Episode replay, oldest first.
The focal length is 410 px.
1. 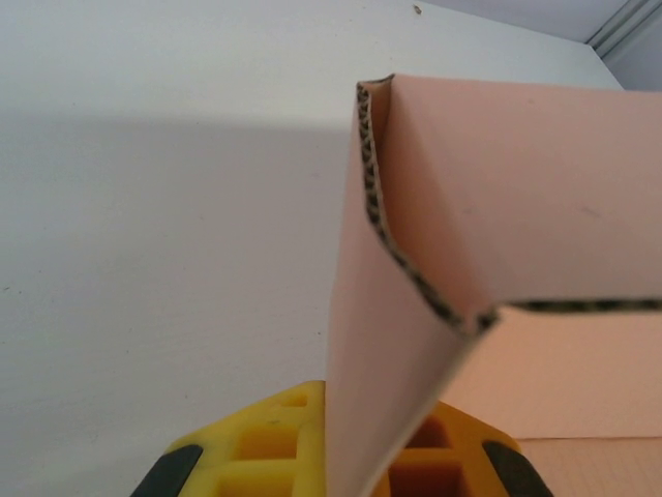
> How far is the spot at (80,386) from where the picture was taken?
154 mm
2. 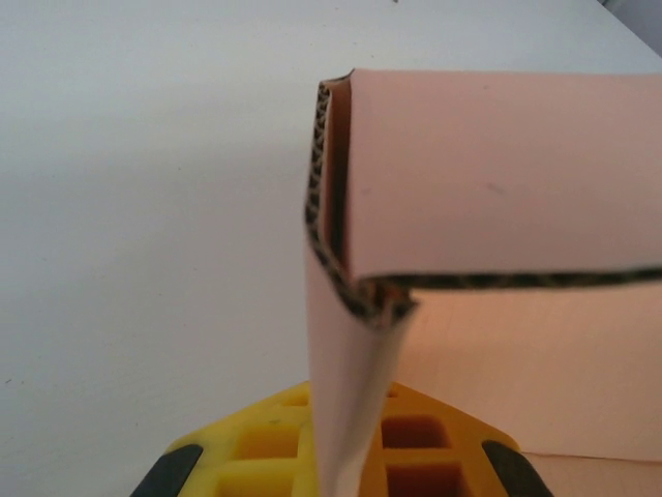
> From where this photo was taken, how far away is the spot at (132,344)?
177 mm
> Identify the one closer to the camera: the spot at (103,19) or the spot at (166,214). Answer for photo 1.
the spot at (166,214)
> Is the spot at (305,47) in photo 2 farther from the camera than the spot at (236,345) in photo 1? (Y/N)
Y
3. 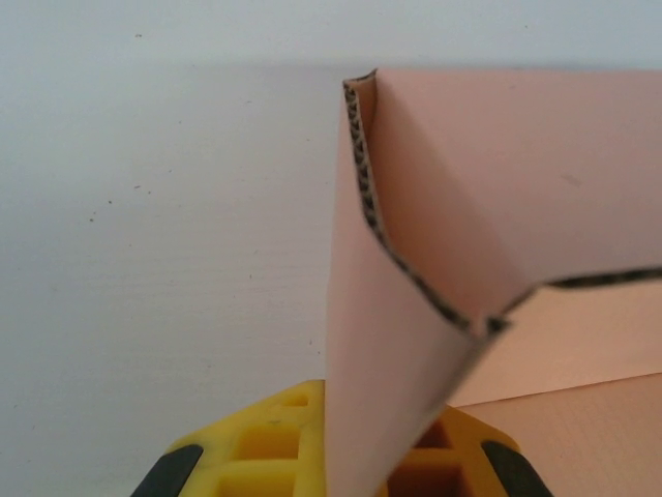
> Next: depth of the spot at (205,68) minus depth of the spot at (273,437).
88 mm
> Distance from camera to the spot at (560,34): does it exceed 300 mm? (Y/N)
N
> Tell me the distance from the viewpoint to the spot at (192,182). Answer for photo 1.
216 mm
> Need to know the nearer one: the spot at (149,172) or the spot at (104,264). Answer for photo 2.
the spot at (104,264)
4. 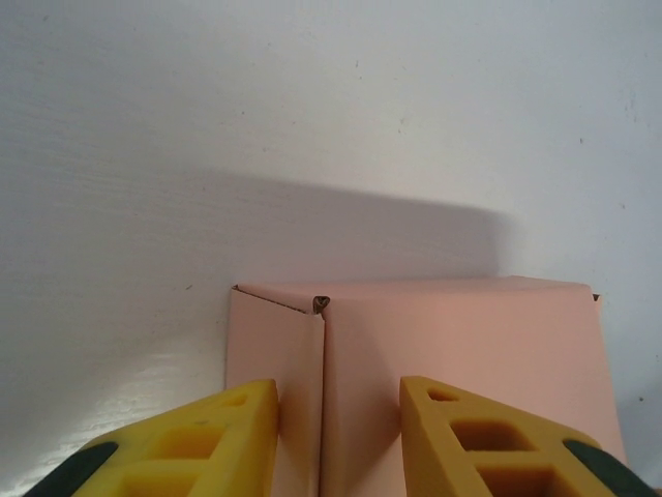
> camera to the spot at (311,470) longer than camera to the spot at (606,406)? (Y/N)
N
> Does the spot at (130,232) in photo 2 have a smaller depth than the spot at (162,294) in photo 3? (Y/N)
N
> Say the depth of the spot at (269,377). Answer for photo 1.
184 mm
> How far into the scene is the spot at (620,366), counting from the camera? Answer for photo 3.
88 mm
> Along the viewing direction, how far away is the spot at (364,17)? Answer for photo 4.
134 mm
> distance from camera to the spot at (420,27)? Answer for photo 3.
176 mm
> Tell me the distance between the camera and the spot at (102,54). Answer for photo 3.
156 mm
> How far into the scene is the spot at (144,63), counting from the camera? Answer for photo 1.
240 mm
